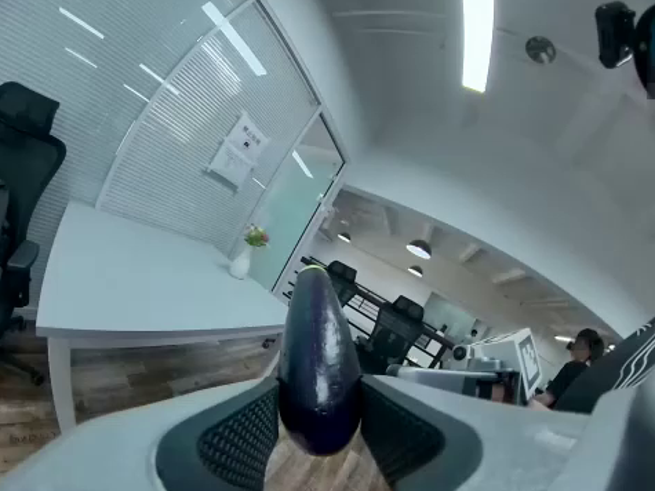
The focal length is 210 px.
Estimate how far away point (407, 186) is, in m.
2.457
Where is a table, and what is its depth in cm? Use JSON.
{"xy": [149, 291], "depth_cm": 53.8}
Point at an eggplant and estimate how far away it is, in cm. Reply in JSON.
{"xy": [320, 353], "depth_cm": 10.0}
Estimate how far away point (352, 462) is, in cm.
119.1
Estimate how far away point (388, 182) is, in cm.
255.2
